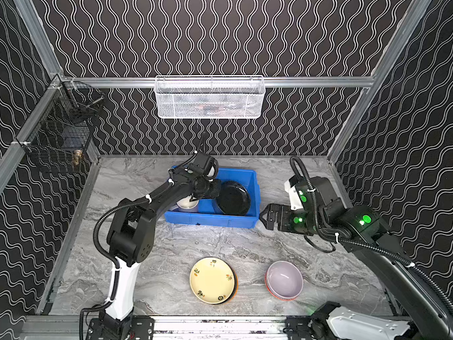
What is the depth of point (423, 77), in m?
0.749
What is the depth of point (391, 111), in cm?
88.3
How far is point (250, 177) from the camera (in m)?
1.053
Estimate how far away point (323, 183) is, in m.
0.499
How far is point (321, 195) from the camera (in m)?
0.493
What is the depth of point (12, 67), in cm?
72.1
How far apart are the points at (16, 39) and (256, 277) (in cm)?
107.6
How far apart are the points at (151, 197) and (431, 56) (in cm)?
89.0
